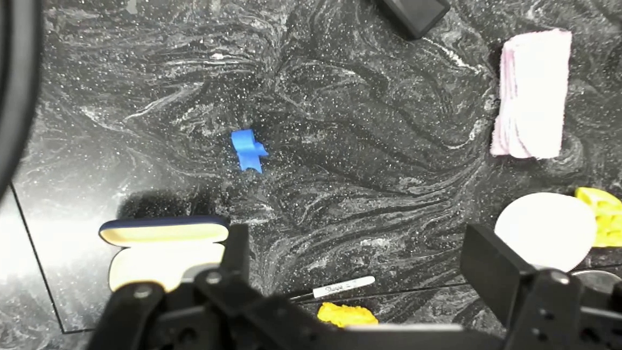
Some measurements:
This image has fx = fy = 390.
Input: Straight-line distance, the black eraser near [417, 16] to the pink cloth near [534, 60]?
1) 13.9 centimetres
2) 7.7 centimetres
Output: 1
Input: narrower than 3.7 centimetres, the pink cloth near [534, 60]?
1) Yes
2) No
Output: 2
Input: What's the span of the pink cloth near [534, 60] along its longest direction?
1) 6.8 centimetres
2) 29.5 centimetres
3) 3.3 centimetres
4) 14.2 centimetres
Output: 4
